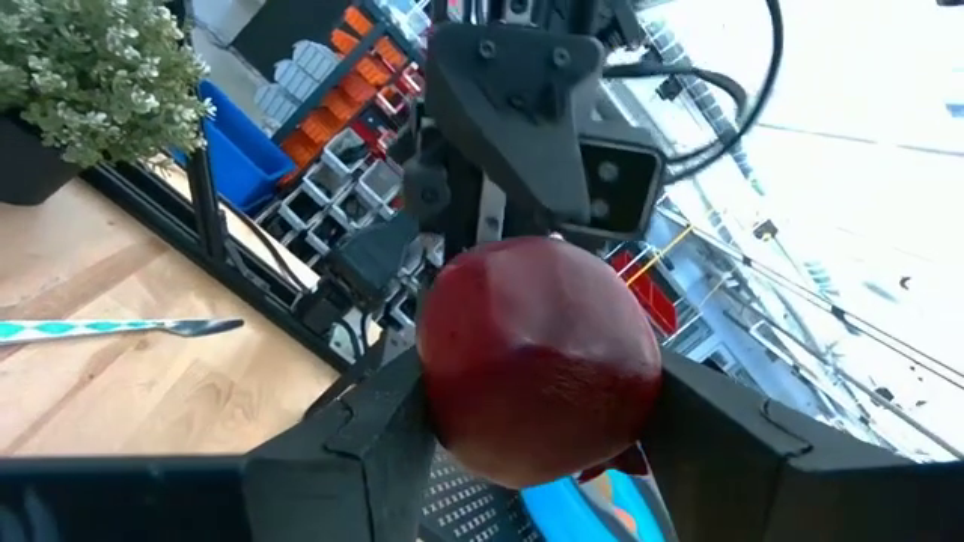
the dark red round fruit seen at column 539, row 351 grasp width = 41 millimetres
the dark red round fruit seen at column 539, row 351 distance from viewpoint = 76 millimetres
